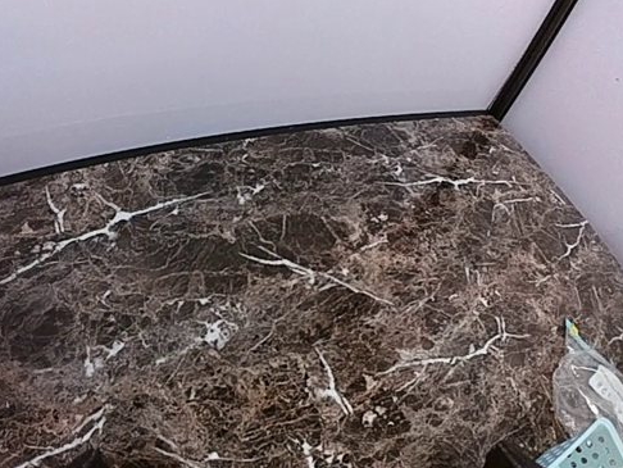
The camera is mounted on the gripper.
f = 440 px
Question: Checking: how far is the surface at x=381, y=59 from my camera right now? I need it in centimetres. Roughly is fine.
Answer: about 62 cm

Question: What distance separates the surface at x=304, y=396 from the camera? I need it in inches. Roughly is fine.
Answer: about 15 in

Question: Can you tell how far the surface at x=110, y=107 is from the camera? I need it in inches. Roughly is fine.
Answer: about 18 in

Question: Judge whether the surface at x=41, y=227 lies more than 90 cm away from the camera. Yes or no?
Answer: no

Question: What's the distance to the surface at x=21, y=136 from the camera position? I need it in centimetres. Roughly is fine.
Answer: about 41 cm

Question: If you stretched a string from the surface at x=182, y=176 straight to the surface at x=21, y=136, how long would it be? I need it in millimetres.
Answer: about 197 mm

